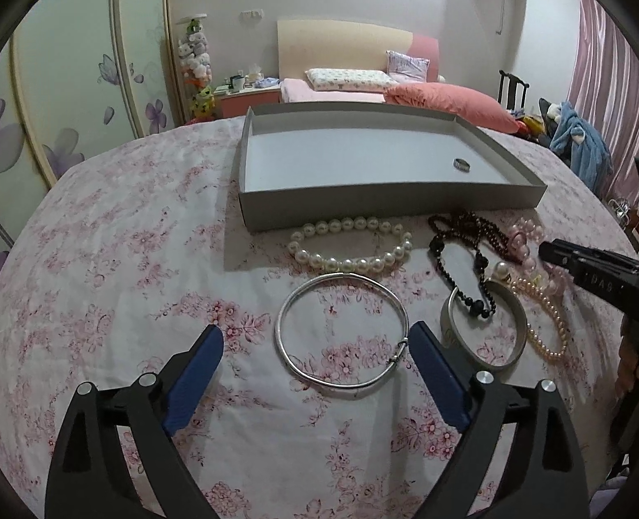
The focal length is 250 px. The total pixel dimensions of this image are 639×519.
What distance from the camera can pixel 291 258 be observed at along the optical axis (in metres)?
0.164

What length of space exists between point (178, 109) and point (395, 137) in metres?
2.172

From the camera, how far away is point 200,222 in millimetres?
184

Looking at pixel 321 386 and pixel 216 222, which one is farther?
pixel 216 222

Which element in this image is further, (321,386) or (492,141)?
(492,141)

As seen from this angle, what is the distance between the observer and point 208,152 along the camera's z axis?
0.265 m

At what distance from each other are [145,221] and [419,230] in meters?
0.233

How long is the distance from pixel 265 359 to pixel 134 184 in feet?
0.838

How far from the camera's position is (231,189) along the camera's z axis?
0.694ft

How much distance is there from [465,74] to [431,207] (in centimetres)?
293.9

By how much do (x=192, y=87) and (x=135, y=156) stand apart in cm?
187.7

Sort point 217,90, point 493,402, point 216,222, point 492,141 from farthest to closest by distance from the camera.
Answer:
point 217,90, point 492,141, point 216,222, point 493,402

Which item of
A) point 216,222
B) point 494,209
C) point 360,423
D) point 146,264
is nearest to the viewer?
point 360,423

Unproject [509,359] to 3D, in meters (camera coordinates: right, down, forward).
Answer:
(0.119, 0.063, 0.116)

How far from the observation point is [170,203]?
0.658 feet

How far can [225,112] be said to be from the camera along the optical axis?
63.31 inches

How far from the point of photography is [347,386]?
112mm

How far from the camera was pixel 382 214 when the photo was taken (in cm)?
18.7

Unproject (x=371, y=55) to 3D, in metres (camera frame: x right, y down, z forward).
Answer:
(0.449, -1.746, 1.616)

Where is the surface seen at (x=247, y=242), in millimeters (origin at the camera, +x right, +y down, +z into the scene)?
(-50, -12, 171)

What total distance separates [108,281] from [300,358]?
0.156m

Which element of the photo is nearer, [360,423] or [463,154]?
[360,423]

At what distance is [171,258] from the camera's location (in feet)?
0.524
